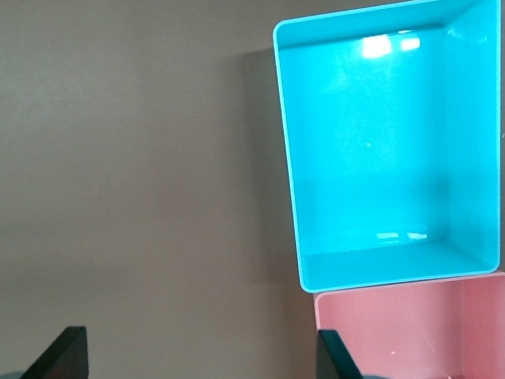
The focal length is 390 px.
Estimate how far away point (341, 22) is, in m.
0.44
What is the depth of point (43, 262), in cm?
59.7
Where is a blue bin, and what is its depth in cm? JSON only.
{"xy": [389, 88], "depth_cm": 52.2}
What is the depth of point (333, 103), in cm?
53.0
